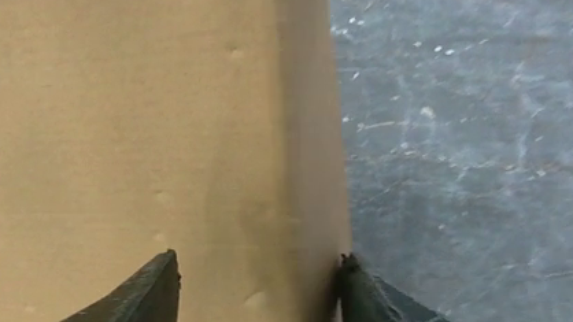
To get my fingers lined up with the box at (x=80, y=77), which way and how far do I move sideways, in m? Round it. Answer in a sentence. The left/right displacement of the box at (x=80, y=77) relative to the tool tip is 0.06 m to the left.
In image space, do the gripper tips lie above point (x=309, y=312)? Yes.
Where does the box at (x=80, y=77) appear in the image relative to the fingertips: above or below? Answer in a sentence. The box at (x=80, y=77) appears above the fingertips in the image.
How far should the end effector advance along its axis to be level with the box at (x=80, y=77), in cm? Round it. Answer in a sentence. The fingertips would come level with the box at (x=80, y=77) after a forward move of 6 cm.
